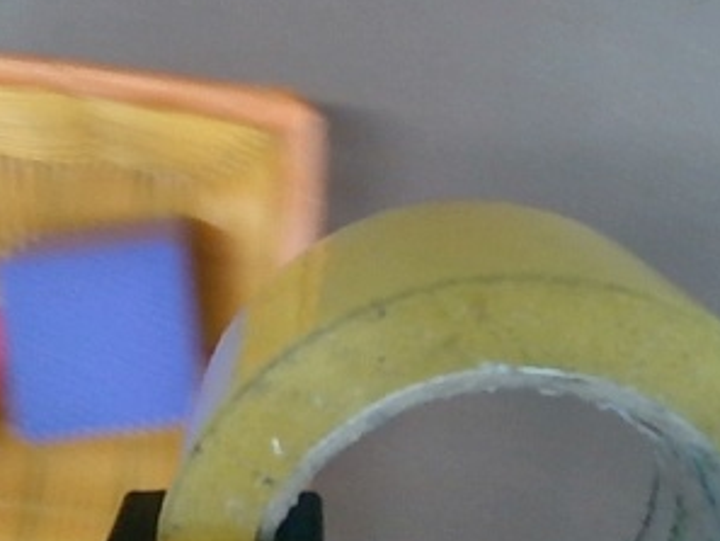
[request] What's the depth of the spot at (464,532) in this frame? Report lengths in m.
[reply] 0.396 m.
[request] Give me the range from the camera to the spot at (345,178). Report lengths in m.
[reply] 0.363 m.
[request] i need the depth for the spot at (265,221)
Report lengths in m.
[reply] 0.311 m.
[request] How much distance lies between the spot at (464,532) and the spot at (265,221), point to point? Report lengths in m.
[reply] 0.167 m.
